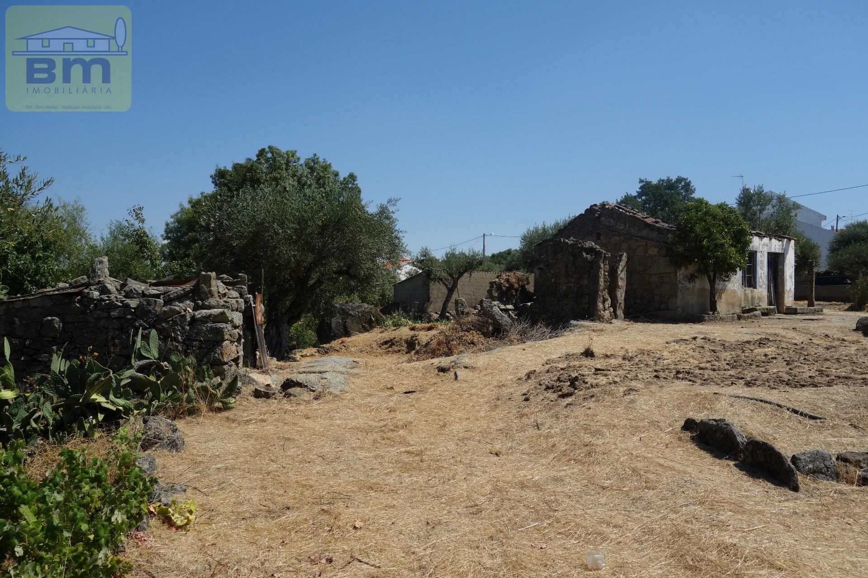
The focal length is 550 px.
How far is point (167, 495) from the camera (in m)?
3.977
